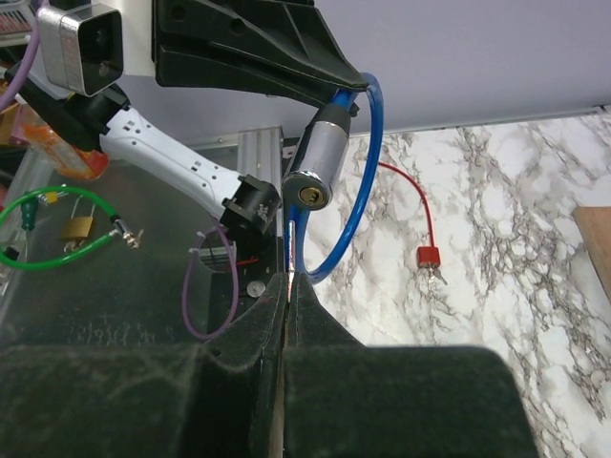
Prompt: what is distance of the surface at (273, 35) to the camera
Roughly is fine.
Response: approx. 22 centimetres

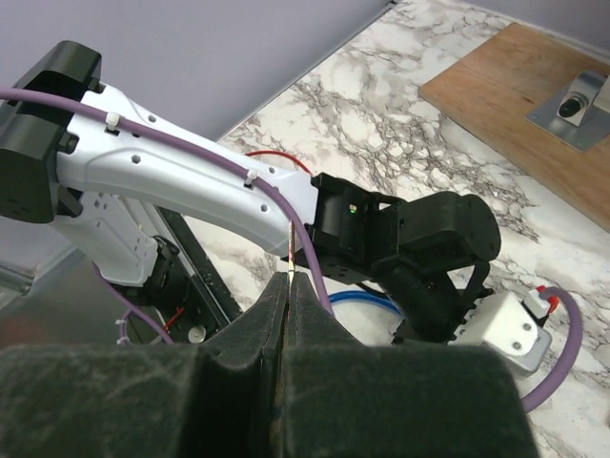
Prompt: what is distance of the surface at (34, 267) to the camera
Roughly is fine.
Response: approx. 75 centimetres

